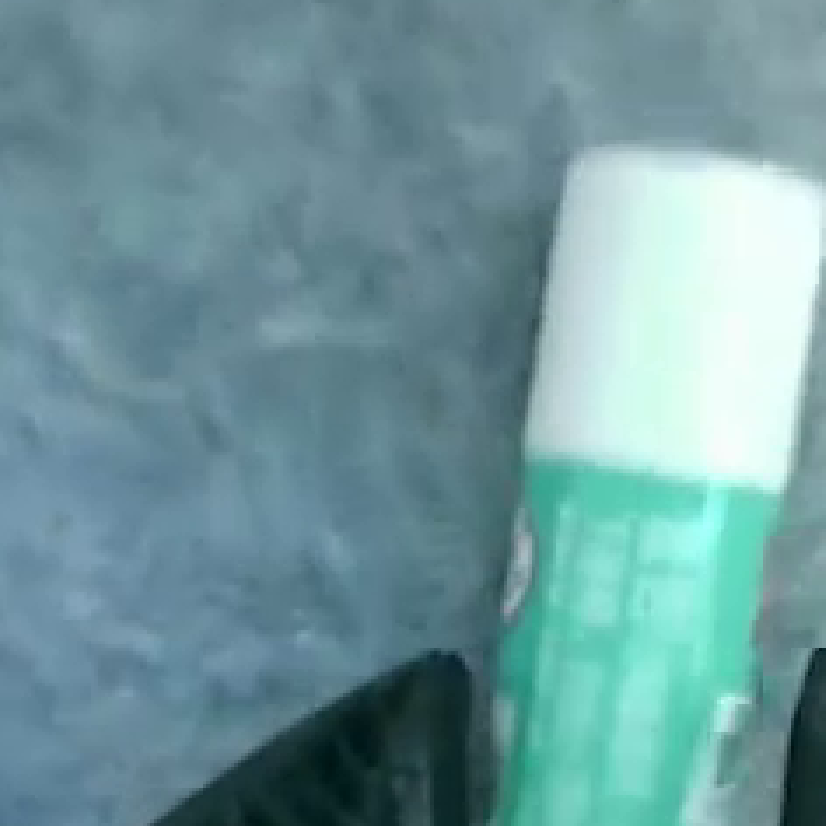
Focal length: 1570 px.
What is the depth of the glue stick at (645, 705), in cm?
11.8
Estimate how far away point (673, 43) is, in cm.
13.0
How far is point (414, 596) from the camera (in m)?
0.129
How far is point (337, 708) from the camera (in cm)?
11.2
